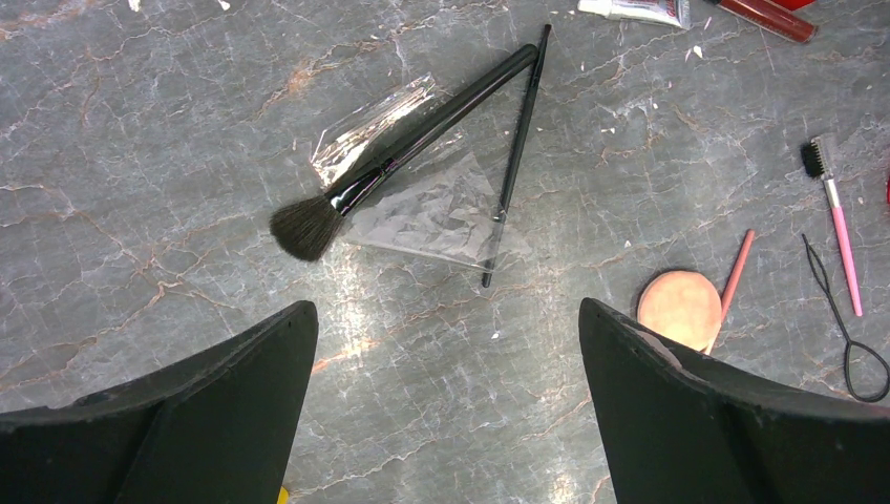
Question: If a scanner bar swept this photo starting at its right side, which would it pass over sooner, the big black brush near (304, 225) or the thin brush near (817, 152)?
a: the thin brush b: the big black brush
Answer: a: the thin brush

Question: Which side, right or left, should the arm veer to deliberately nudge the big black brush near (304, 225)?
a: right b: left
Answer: b: left

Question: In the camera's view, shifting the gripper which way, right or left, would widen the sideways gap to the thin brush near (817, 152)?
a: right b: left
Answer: b: left

